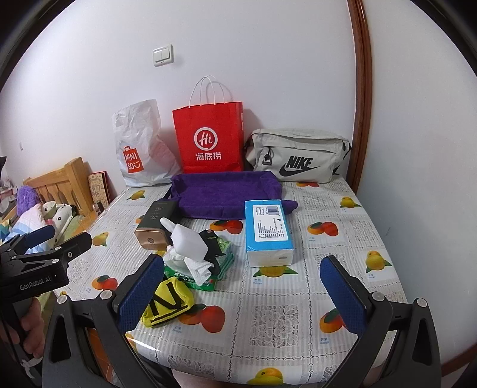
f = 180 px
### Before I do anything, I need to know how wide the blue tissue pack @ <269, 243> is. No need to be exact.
About 9 centimetres.

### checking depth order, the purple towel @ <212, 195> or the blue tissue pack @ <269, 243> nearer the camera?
The blue tissue pack.

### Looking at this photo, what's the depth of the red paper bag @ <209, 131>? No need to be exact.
About 59 centimetres.

